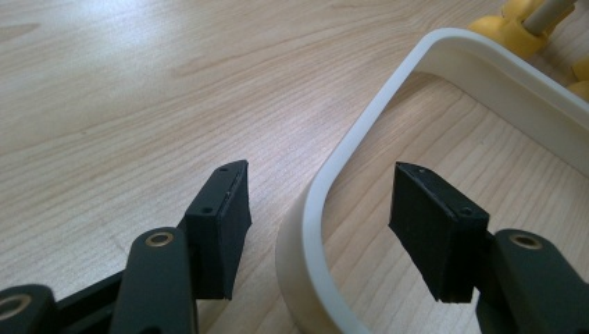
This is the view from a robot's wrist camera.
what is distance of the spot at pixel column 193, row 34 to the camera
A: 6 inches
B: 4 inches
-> A
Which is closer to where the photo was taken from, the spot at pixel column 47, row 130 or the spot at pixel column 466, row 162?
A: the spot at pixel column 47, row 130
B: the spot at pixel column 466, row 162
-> A
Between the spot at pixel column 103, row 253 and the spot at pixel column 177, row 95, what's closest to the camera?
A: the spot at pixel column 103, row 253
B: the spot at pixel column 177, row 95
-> A
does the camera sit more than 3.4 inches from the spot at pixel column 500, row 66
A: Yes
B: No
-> A
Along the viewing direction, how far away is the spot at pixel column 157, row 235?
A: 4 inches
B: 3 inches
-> B
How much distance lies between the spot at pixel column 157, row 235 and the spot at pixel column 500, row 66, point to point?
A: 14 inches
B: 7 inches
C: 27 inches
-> B
